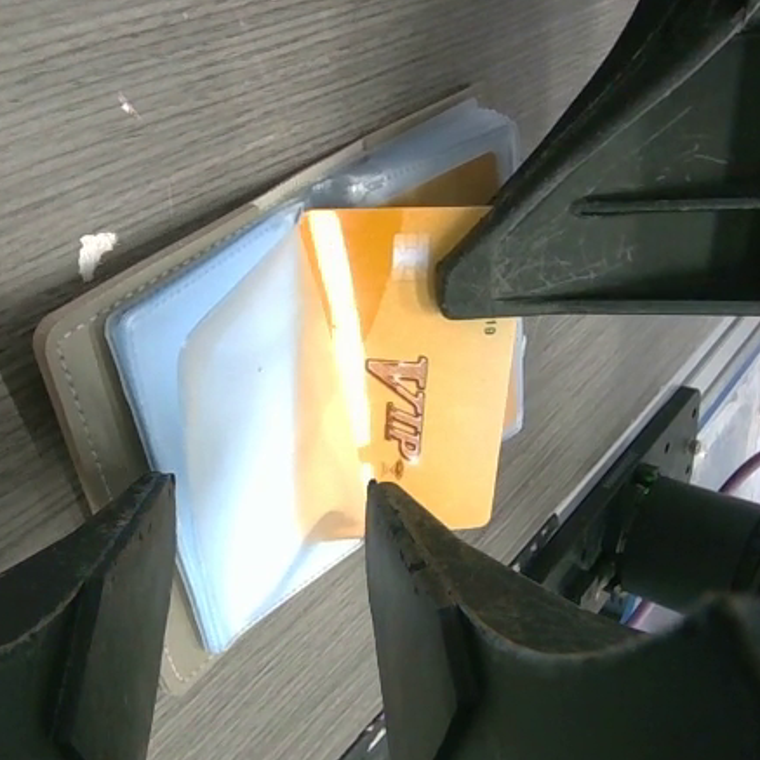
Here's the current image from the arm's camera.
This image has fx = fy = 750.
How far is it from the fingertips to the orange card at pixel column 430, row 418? About 6.2 cm
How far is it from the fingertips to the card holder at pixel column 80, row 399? About 4.1 cm
